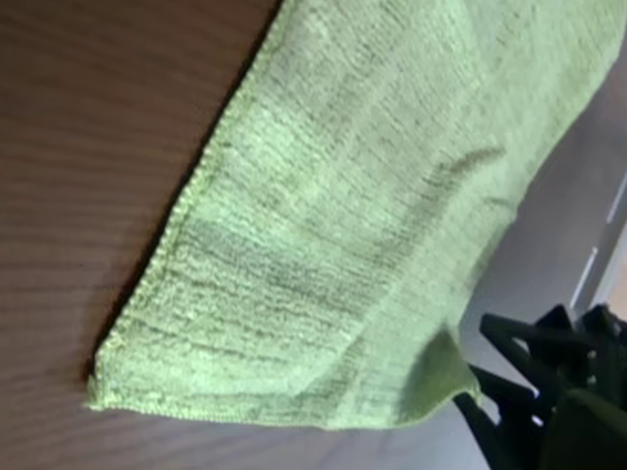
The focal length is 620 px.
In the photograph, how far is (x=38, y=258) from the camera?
13.0 cm

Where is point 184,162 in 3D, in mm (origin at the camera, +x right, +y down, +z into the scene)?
(-34, -19, 157)

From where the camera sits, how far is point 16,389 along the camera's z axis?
0.460ft

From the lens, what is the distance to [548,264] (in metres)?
0.659

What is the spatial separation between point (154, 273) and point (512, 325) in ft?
0.896

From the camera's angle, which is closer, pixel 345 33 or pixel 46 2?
pixel 46 2

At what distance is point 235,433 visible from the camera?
24.0 cm

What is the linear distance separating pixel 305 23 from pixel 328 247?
95mm

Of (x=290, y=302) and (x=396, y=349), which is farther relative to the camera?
(x=396, y=349)

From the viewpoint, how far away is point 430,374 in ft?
1.265

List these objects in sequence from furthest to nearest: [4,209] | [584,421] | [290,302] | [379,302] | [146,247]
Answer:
[379,302]
[290,302]
[146,247]
[4,209]
[584,421]

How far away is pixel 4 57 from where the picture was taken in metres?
0.106

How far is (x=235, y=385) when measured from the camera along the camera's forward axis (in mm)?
215

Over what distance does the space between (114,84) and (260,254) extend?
0.086 metres

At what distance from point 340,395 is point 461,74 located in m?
0.159

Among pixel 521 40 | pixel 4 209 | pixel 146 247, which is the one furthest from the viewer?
pixel 521 40

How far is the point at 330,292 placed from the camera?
0.818 feet

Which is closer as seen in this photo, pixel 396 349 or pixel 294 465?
pixel 294 465

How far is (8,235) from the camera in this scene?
0.399 ft

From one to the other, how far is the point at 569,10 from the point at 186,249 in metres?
0.307

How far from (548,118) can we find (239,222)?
307 millimetres

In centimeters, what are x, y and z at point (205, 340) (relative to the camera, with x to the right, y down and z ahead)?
(-3.3, 3.2, 18.7)

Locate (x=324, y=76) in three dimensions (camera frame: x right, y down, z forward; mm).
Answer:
(3, -50, 193)
